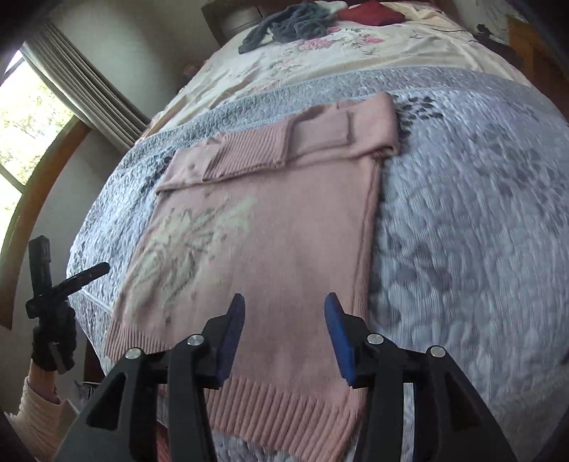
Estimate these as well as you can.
Prompt: What's the z-distance of the spot at column 356, row 420 from the camera? [mm] No need to be exact.
Response: 140mm

Prompt: Say how far the spot at column 304, row 127 is from the point at column 281, row 408. [mm] No need to be exact.
Response: 422mm

Prompt: Check the photo: how much farther is the spot at column 115, row 244 than the spot at column 418, row 239? [mm] No need to be exact.
Response: 235mm

Prompt: In terms of distance from the camera, does the spot at column 217, row 400 exceed the spot at column 304, row 127?
Response: no

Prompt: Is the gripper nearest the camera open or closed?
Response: The gripper is open.

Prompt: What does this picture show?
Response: A partly folded pink garment lies on a bed with a patterned grey-blue cover, with black gripper fingers in front and a hand holding another black device at the left.

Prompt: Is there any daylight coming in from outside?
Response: Yes, there is.

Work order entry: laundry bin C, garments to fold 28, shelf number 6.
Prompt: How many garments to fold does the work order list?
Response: 28 garments

